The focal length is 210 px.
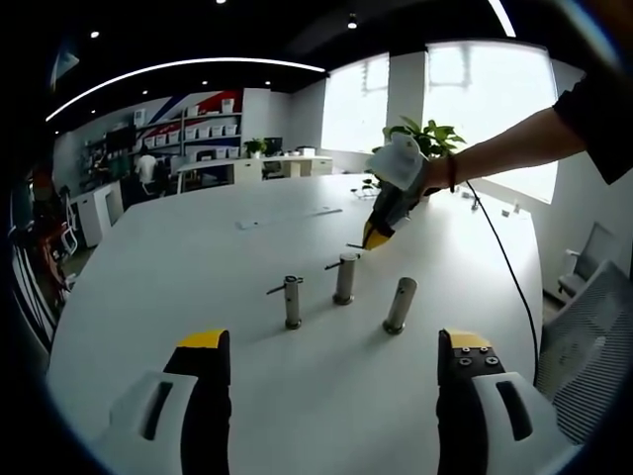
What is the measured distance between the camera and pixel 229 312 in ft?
0.727

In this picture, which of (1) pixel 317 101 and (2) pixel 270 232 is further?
(1) pixel 317 101

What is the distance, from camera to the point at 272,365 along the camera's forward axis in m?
0.166

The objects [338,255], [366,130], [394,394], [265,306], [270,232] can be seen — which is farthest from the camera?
[366,130]

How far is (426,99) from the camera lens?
2.062m

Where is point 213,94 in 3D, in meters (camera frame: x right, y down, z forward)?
(-2.962, -3.724, 3.741)

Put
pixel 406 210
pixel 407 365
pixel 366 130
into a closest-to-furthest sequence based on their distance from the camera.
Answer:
pixel 407 365 < pixel 406 210 < pixel 366 130

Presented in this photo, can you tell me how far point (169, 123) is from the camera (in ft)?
10.799

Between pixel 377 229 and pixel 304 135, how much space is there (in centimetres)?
519.7

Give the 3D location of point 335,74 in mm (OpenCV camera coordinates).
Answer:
(137, -3550, 3444)

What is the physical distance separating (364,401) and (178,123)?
5.715m

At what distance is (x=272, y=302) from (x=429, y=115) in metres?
2.911

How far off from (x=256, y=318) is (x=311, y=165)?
3.363 m

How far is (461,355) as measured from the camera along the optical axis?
7.0cm

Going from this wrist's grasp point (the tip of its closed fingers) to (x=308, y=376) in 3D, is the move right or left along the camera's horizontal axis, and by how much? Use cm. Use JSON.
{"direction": "left", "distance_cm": 2.3}

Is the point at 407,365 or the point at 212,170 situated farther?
the point at 212,170

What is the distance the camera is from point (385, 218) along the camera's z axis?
33.8 centimetres

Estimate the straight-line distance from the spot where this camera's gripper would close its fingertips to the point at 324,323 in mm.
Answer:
114

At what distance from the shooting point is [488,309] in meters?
0.237

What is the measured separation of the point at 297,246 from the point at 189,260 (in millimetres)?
205

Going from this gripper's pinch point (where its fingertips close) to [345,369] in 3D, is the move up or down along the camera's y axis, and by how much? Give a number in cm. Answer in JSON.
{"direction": "down", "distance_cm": 6.2}

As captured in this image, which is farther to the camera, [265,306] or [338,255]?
[338,255]

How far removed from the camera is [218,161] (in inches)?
121.16

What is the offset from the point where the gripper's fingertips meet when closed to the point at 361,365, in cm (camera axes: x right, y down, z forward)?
(2.7, 6.1, 5.7)

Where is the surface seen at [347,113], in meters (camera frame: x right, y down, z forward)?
(0.349, -2.432, 3.462)

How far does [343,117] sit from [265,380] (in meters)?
4.262

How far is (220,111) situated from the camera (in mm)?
3945
